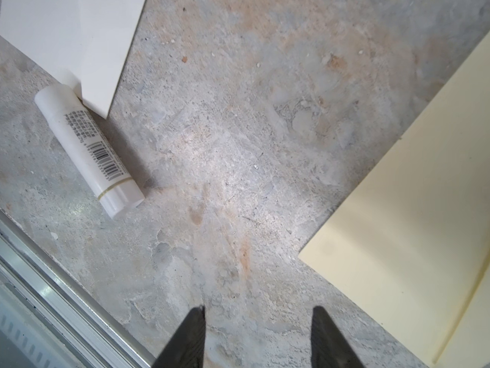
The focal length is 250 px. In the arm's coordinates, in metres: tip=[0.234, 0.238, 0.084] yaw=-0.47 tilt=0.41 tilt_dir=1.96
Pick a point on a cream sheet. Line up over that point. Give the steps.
Cream sheet: pixel (433, 247)
Going straight down, the gripper lands at: (284, 238)
Gap right in the image ≈ 0.079 m
Gap up in the image ≈ 0.008 m (measured parallel to the ground, though from here the point appears below the landing spot)
Image right, in the arm's axes = (cos(yaw), sin(yaw)) = (cos(-0.47), sin(-0.47)) = (0.892, -0.453)
Image up, in the arm's axes = (-sin(yaw), cos(yaw)) = (0.453, 0.892)
Move = gap right × image right + gap up × image up = 0.079 × (0.892, -0.453) + 0.008 × (0.453, 0.892) = (0.074, -0.029) m
Target = tip + move = (0.234, 0.238) + (0.074, -0.029) = (0.308, 0.209) m
Length of the move = √(0.074² + (-0.029)²) = 0.079 m
Lined up to begin with (within 0.02 m)? 0.079 ≥ 0.02, so no
